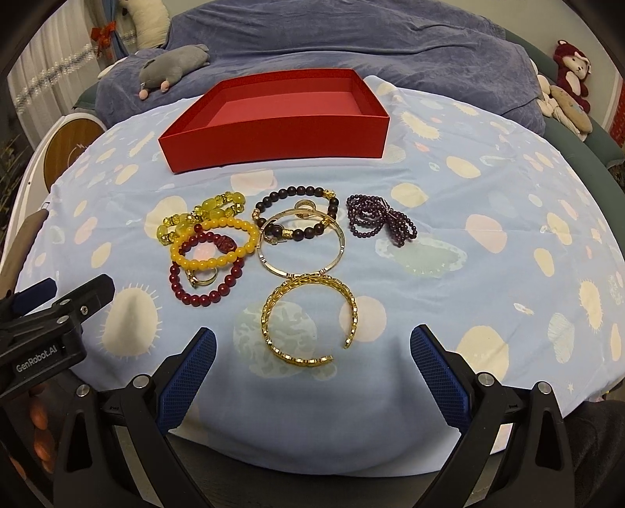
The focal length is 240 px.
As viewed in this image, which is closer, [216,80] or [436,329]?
[436,329]

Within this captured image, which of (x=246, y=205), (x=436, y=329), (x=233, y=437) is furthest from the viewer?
(x=246, y=205)

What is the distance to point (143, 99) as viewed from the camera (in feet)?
2.37

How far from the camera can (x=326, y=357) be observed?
5.08 inches

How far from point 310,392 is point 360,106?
1.173 feet

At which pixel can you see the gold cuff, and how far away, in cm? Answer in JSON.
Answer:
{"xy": [309, 319], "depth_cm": 14.3}

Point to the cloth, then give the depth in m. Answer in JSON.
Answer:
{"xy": [488, 274], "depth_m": 0.153}

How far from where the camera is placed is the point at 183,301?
0.15 metres

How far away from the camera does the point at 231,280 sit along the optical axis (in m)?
0.15

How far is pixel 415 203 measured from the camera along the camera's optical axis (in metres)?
0.19

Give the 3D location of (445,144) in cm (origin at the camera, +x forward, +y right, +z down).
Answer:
(25.5, 17.1, -15.4)

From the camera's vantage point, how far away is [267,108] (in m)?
0.32

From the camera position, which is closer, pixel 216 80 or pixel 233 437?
pixel 233 437

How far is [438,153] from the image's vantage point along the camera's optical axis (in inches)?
9.47

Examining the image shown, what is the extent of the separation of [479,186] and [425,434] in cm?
23.9

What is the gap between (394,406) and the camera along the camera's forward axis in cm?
11.2

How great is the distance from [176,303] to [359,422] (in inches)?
5.55

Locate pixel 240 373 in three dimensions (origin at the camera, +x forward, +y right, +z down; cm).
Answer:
(12.6, -4.3, 6.4)

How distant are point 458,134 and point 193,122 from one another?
0.38 m
